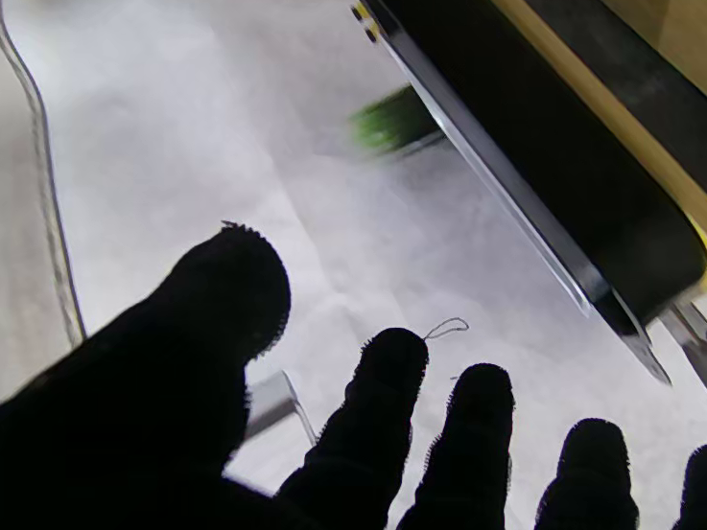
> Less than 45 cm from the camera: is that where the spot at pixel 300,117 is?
nope
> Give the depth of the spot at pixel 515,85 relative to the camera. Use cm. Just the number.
29.9
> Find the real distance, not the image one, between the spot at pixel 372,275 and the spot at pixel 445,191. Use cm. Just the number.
12.4
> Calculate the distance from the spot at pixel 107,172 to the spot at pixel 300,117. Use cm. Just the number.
32.3
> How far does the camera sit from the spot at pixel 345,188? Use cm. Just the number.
62.9
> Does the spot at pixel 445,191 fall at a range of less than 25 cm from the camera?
nope
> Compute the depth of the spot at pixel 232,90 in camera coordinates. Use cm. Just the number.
75.2
